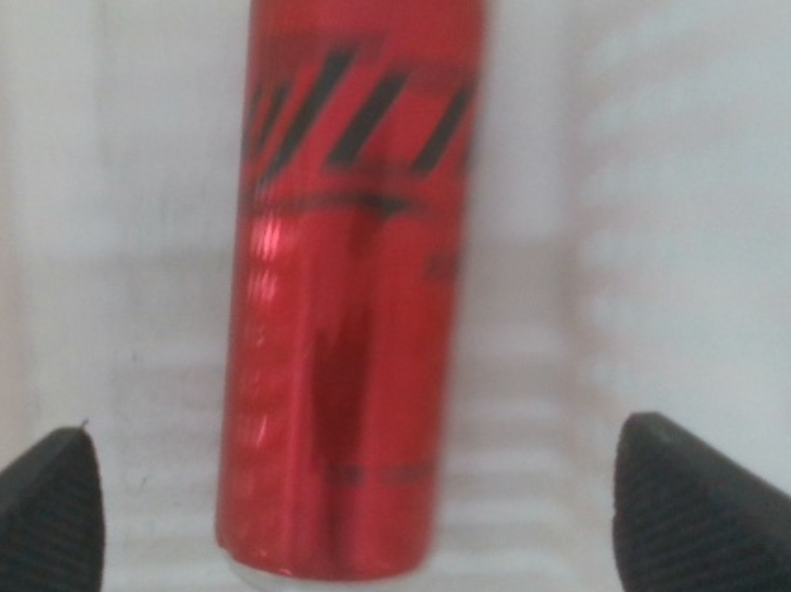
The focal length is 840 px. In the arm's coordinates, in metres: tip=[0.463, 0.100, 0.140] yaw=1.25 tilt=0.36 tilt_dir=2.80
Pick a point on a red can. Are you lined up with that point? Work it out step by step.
Red can: at (347, 289)
Going straight down, the gripper lands at: (351, 399)
Gap right in the image: about -0.001 m
Gap up in the image: about 0.024 m
Image right, in the arm's axes = (cos(yaw), sin(yaw)) = (cos(1.25), sin(1.25)) = (0.315, 0.949)
Image up, in the arm's axes = (-sin(yaw), cos(yaw)) = (-0.949, 0.315)
Move = gap right * image right + gap up * image up = -0.001 * (0.315, 0.949) + 0.024 * (-0.949, 0.315) = (-0.023, 0.007) m
Goal = tip + move = (0.463, 0.100) + (-0.023, 0.007) = (0.440, 0.107) m
Length of the move = sqrt((-0.023)^2 + 0.007^2) = 0.024 m
Lined up (within 0.02 m)? 0.024 >= 0.02, so no
